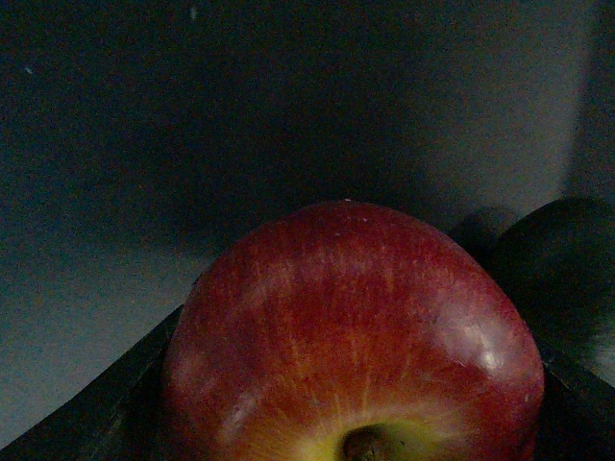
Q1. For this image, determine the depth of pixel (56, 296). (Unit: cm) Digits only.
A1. 13.1

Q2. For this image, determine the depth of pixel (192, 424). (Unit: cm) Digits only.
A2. 6.2

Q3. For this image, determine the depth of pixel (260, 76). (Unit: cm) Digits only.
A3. 13.4

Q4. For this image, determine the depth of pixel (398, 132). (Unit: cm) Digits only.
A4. 14.0

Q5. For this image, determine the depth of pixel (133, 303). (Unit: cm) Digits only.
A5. 13.3

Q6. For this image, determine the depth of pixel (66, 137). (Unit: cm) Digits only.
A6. 12.8

